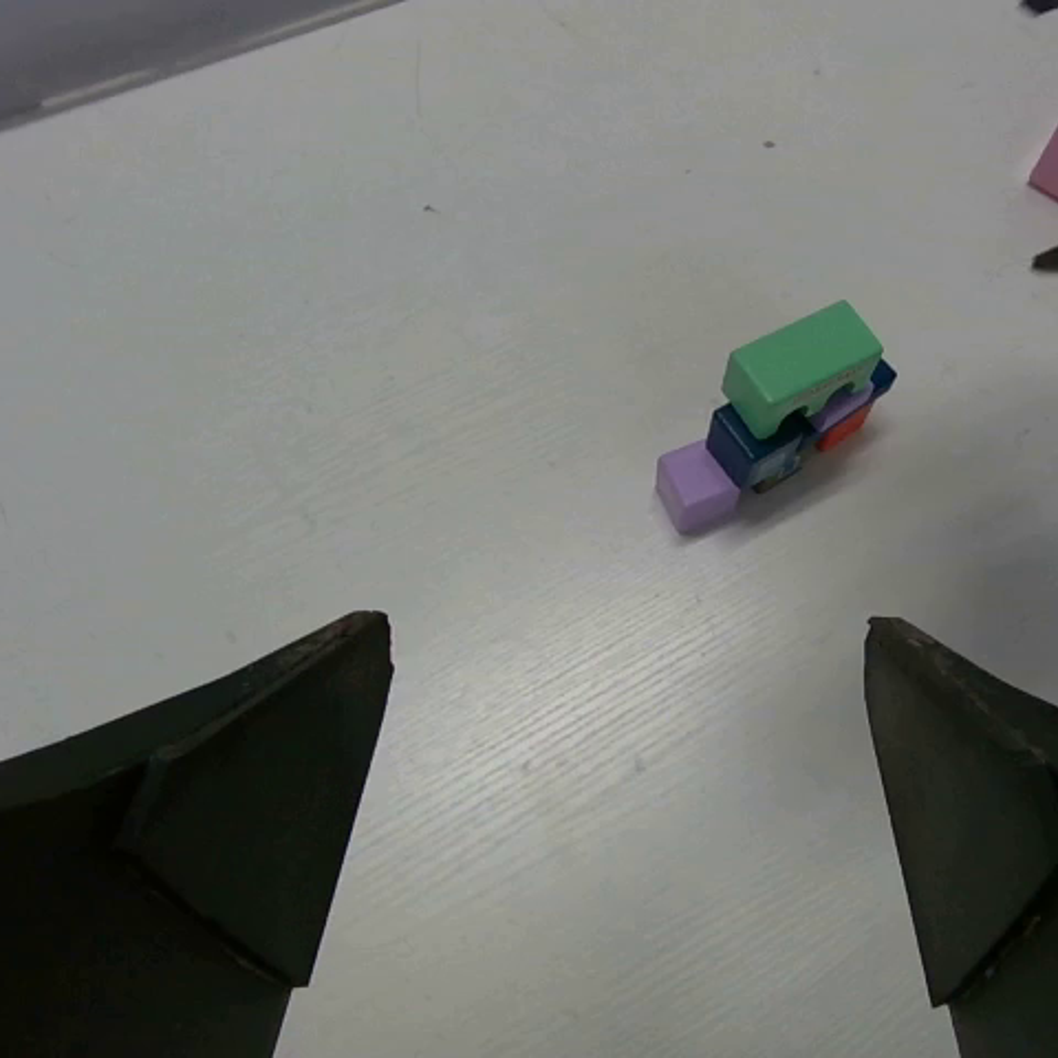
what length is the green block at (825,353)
6.5 cm
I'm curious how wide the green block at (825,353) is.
3.6 cm
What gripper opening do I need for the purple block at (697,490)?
3.1 cm
